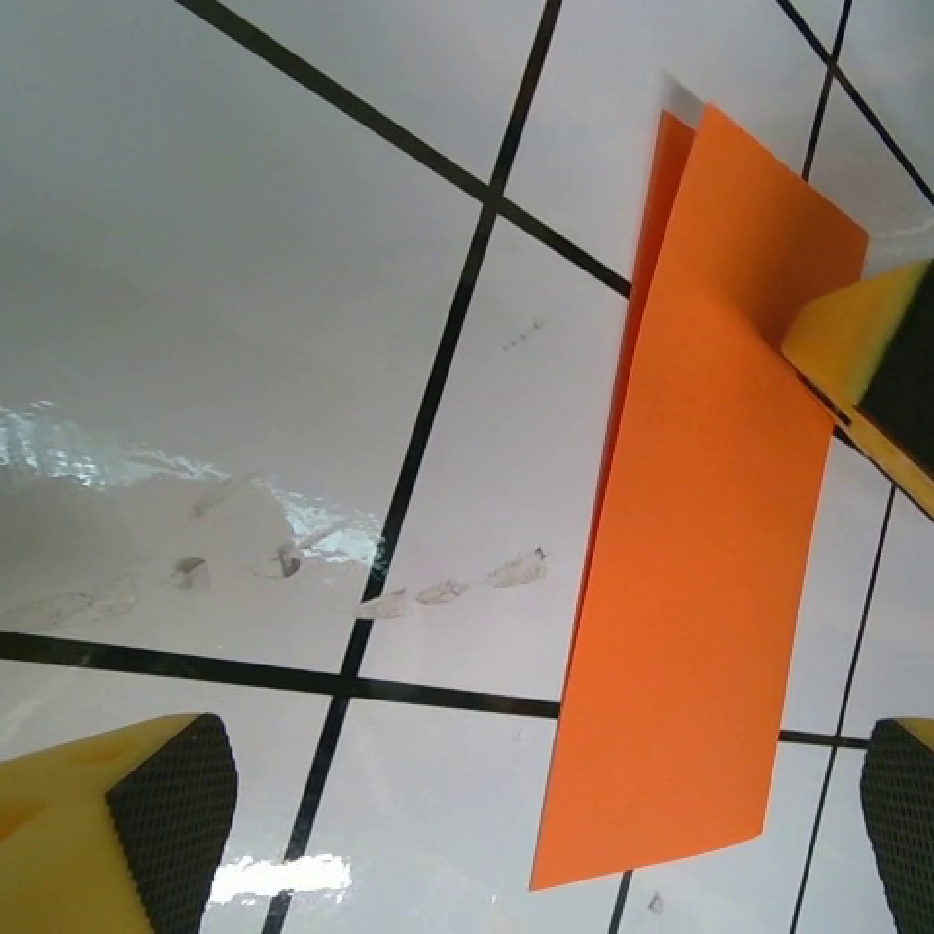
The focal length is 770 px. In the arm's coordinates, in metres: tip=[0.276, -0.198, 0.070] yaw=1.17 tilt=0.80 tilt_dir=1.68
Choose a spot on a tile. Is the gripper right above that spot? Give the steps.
Tile: pixel (364, 584)
Spot straight below the gripper: (315, 633)
Offset right in the image ≈ 0.010 m
Offset up in the image ≈ 0.007 m
Image right, in the arm's axes = (cos(yaw), sin(yaw)) = (cos(1.17), sin(1.17)) = (0.390, 0.921)
Image up, in the arm's axes = (-sin(yaw), cos(yaw)) = (-0.921, 0.390)
Move = offset right × image right + offset up × image up = 0.010 × (0.390, 0.921) + 0.007 × (-0.921, 0.390) = (-0.003, 0.012) m
New position = tip + move = (0.276, -0.198) + (-0.003, 0.012) = (0.273, -0.186) m
Distance to move = √((-0.003)² + 0.012²) = 0.012 m
Lined up (within 0.02 m)? 0.012 < 0.02, so yes
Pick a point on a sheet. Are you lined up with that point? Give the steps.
Sheet: pixel (707, 543)
Spot straight below the gripper: (315, 633)
Offset right in the image ≈ 0.113 m
Offset up in the image ≈ 0.001 m
Image right, in the arm's axes = (cos(yaw), sin(yaw)) = (cos(1.17), sin(1.17)) = (0.390, 0.921)
Image up, in the arm's axes = (-sin(yaw), cos(yaw)) = (-0.921, 0.390)
Move = offset right × image right + offset up × image up = 0.113 × (0.390, 0.921) + 0.001 × (-0.921, 0.390) = (0.043, 0.104) m
New position = tip + move = (0.276, -0.198) + (0.043, 0.104) = (0.319, -0.094) m
Distance to move = √(0.043² + 0.104²) = 0.113 m
Lined up (within 0.02 m)? 0.113 ≥ 0.02, so no
